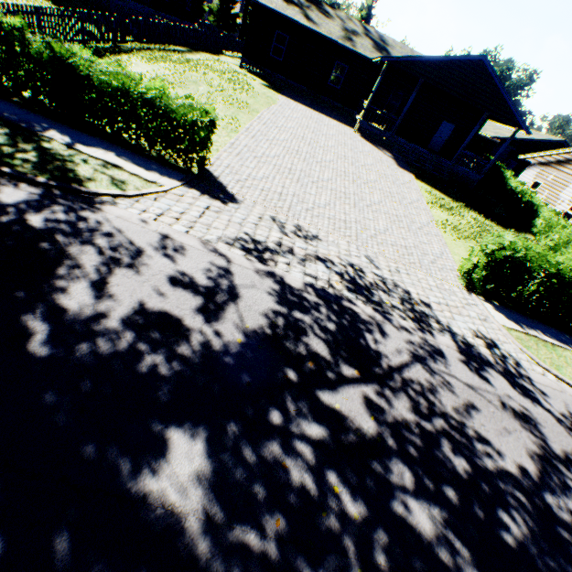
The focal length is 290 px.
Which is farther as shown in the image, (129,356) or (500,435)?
(500,435)

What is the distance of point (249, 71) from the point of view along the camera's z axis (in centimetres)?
2543

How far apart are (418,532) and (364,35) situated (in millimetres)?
31104

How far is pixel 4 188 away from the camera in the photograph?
5601mm

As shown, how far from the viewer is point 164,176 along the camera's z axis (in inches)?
320

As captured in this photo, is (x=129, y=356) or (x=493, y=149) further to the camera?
(x=493, y=149)

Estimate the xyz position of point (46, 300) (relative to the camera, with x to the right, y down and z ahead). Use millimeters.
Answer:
(-3398, 209, 4168)

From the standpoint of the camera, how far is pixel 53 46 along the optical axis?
7510mm

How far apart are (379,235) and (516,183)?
20340 mm

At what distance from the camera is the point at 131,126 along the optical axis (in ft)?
27.5

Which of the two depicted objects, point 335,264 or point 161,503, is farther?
point 335,264

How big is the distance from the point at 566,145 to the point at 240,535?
134ft

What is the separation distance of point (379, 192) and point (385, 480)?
12.8 m

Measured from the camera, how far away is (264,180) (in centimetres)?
1055

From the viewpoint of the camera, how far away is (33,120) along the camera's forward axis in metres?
7.80

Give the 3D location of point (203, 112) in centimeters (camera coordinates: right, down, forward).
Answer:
(-243, -514, 872)

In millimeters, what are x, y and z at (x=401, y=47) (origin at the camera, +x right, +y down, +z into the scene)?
(9854, -20380, 25119)

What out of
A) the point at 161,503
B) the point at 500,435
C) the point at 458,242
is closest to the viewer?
the point at 161,503

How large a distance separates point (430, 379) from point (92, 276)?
6516 mm

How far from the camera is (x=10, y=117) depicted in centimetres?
747

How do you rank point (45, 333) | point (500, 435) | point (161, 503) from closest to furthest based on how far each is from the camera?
point (161, 503), point (45, 333), point (500, 435)

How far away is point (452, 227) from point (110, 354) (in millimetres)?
14943

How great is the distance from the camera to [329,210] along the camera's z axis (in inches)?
424
